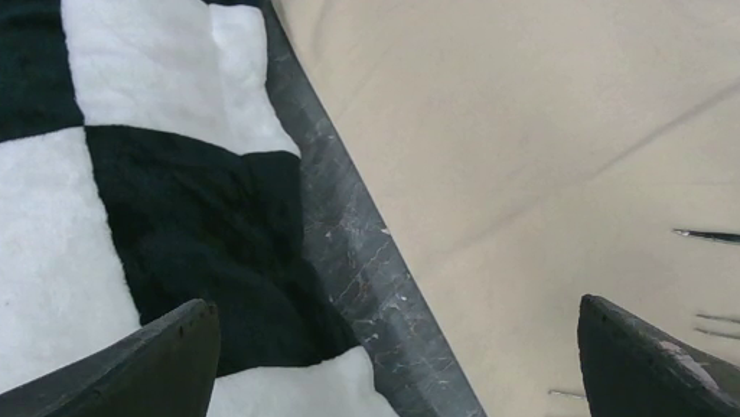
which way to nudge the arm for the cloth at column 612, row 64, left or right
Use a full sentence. In this image, the cloth at column 612, row 64 sits on the gripper's right.
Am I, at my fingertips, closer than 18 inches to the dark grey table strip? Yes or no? Yes
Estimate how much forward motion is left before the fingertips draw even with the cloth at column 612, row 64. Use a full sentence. To be level with the cloth at column 612, row 64, the gripper must still advance 10.8 inches.
